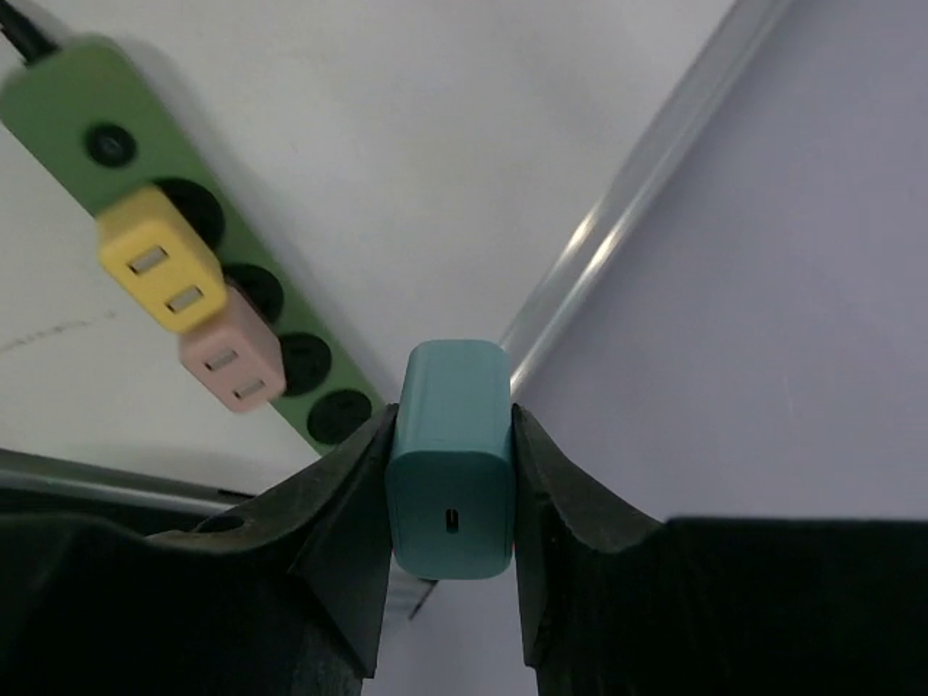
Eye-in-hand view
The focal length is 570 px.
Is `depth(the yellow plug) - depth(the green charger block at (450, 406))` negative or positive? positive
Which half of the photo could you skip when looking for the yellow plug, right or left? right
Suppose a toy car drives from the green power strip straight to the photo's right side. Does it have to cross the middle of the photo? yes
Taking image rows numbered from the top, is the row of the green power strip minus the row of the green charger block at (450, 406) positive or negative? negative
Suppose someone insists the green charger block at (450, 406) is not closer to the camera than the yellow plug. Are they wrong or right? wrong
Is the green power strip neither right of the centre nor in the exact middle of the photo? yes
